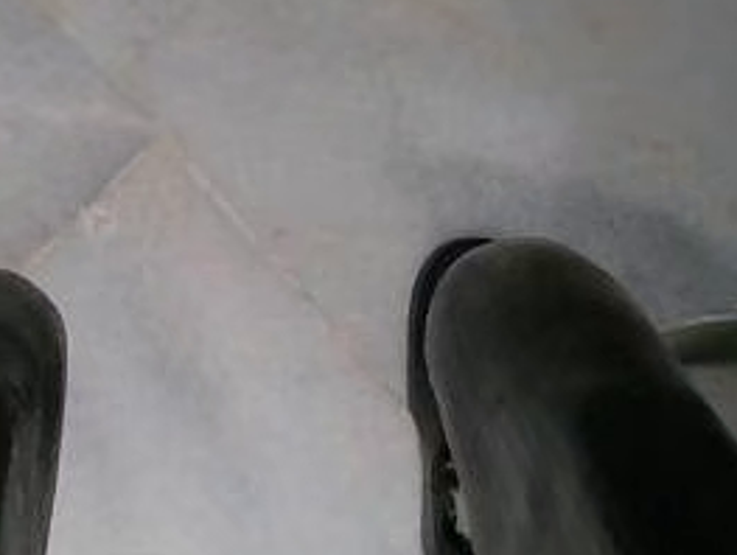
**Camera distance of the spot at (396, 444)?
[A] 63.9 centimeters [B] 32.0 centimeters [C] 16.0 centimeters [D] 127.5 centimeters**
A

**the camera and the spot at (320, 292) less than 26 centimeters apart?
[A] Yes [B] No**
B

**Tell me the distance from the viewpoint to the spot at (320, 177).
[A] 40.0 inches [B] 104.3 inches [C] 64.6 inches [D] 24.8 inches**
D

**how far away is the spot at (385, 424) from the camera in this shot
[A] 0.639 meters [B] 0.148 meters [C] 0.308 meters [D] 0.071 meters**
A

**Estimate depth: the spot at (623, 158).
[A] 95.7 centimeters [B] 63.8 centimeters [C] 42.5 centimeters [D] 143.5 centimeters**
B

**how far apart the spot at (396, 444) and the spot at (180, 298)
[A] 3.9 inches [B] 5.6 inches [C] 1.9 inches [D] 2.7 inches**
B

